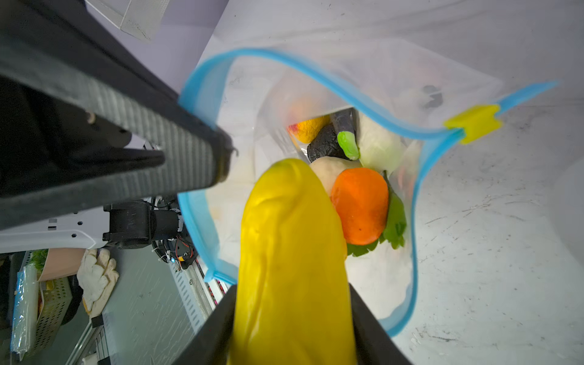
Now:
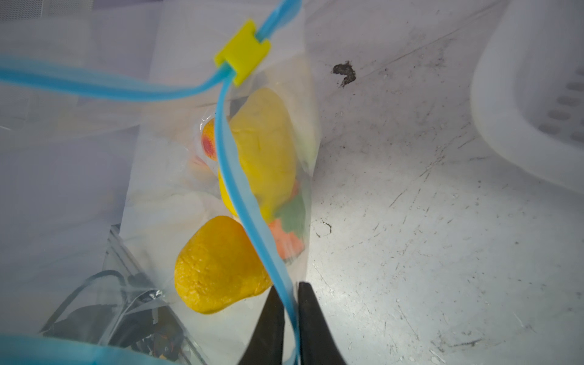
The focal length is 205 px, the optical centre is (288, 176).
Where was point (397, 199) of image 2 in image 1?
[434, 221]
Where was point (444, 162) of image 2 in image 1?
[487, 209]
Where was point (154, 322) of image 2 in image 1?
[179, 230]
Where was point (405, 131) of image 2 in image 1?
[466, 170]
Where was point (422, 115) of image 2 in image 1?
[487, 164]
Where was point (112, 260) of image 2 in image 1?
hidden
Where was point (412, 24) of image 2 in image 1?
[516, 81]
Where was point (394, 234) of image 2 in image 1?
[420, 245]
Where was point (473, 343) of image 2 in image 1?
[447, 340]
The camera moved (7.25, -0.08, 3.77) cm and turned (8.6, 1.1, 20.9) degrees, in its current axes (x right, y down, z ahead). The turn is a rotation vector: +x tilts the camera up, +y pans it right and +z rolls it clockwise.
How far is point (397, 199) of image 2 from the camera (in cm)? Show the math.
In image 1: (434, 221)
Lens distortion: small
Without the rotation = (434, 221) rotated by (-8.6, -1.1, -20.9) degrees = (444, 197)
Parallax in x = 444 − 397 = 47 px
Pixels from centre = 444 − 288 = 156 px
Depth = (focal length × move right − pixels from centre × move ahead) / parallax = (205 × 7.25 − 156 × 3.77) / 47 = (1486.25 − 588.12) / 47 = 898.13 / 47 = 19.1 cm
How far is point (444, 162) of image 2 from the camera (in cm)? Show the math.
In image 1: (487, 209)
Lens distortion: small
Without the rotation = (487, 209) rotated by (-8.6, -1.1, -20.9) degrees = (485, 167)
Parallax in x = 485 − 444 = 41 px
Pixels from centre = 485 − 288 = 197 px
Depth = (focal length × move right − pixels from centre × move ahead) / parallax = (205 × 7.25 − 197 × 3.77) / 41 = (1486.25 − 742.69) / 41 = 743.56 / 41 = 18.1 cm
